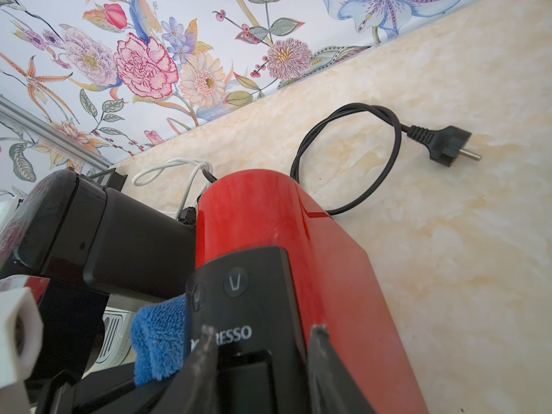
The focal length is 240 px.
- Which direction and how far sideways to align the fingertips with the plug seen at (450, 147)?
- Probably 19.1 cm right.
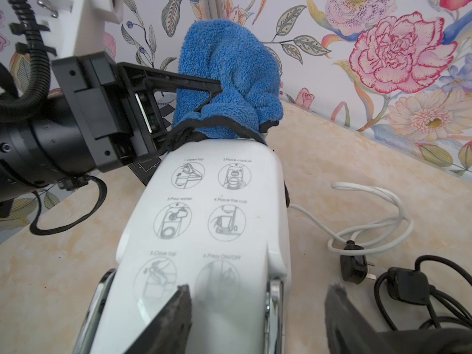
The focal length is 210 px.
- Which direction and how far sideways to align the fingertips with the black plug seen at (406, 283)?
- Probably 19.3 cm right.
